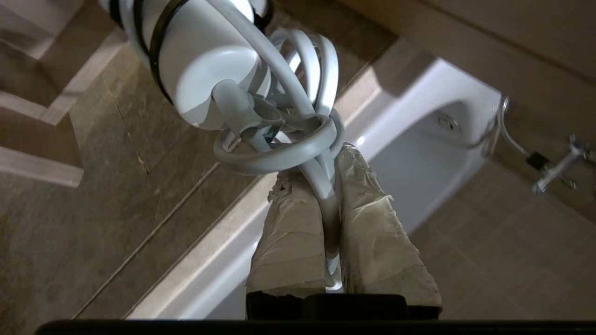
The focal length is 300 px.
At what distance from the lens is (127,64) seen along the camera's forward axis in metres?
0.566

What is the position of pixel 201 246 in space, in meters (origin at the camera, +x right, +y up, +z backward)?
(-0.117, -0.095, -0.357)

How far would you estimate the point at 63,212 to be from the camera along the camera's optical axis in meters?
0.503

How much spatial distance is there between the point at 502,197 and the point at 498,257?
150 millimetres

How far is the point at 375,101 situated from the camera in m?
0.346

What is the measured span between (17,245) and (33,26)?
389mm

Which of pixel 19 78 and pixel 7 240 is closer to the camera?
pixel 19 78

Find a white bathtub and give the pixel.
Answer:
(419,153)

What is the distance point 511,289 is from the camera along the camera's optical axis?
0.689 meters

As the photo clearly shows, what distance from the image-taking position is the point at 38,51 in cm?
42.1

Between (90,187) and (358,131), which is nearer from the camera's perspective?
(358,131)

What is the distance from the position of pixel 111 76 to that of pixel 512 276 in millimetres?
982

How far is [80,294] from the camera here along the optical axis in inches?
16.41

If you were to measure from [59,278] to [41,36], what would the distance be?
35.4cm

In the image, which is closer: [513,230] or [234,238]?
[234,238]

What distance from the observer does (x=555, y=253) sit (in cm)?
68.1

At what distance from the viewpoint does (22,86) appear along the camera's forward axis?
1.196ft

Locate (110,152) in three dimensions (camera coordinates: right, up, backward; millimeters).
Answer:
(-315, 26, -495)
